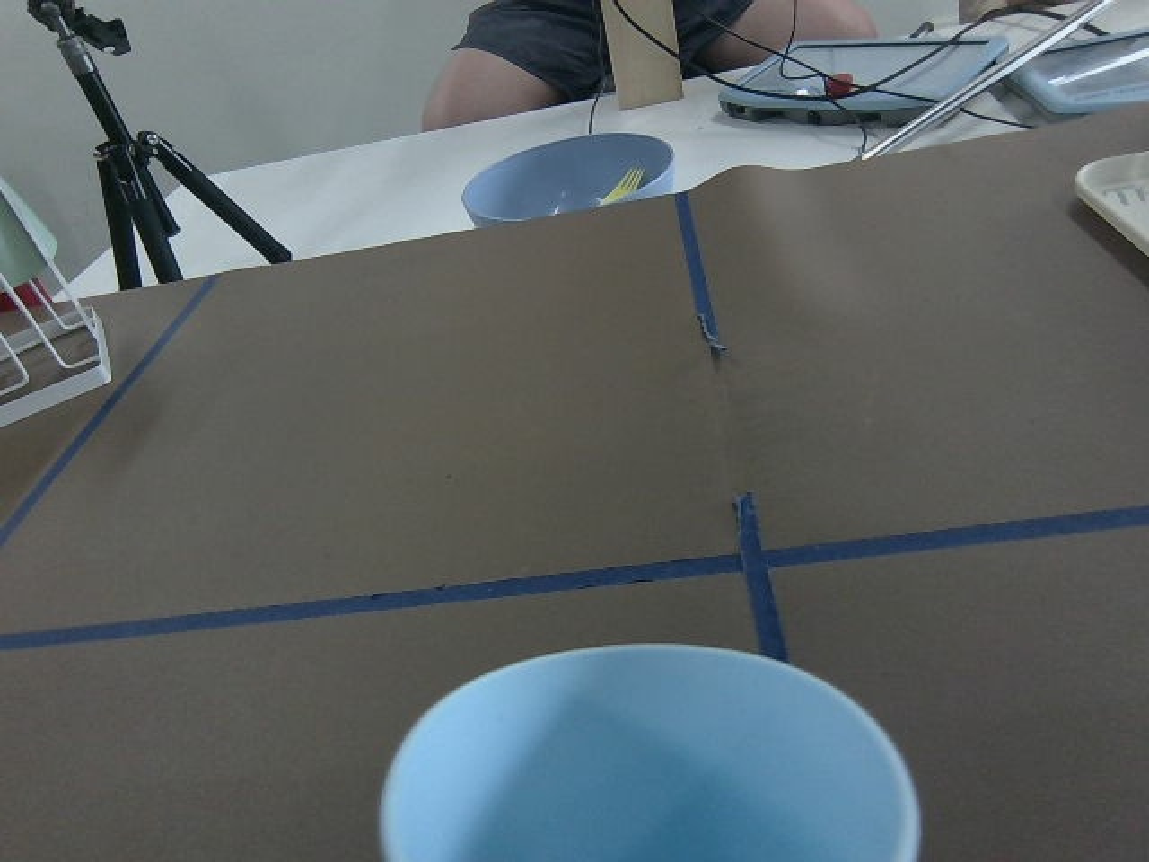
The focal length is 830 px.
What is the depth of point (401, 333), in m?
0.556
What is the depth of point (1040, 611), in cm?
30.2
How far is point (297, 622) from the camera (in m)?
0.360
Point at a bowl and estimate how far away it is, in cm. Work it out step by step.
Pixel: (568, 175)
Opposite edges: (461, 196), (673, 154)
Size in pixels = sqrt((673 - 461)^2 + (196 - 154)^2) = 216 px
True size: about 19.6 cm
Depth = focal length * true size / size in pixels = 830 * 19.6 / 216 = 75.3 cm
